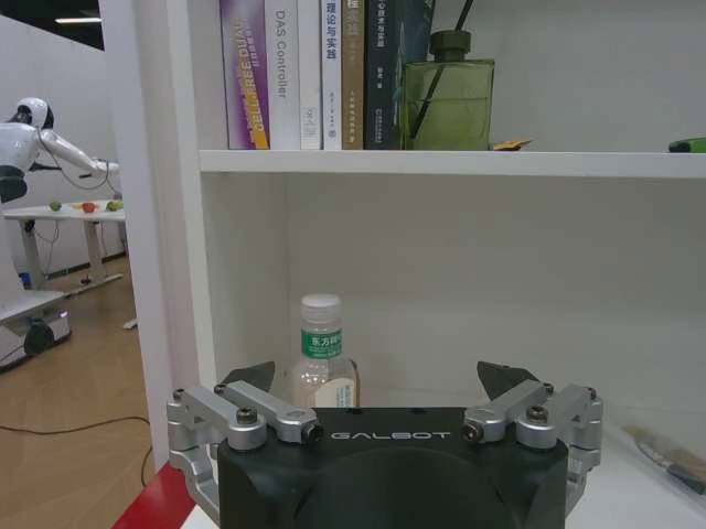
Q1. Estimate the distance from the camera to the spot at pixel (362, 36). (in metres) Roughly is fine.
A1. 0.38 m

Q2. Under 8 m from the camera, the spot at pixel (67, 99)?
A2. Yes

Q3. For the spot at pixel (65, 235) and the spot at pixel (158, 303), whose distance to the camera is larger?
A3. The spot at pixel (65, 235)

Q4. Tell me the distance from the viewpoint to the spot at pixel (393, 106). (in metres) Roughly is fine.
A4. 0.40 m

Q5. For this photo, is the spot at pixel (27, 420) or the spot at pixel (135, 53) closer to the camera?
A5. The spot at pixel (135, 53)

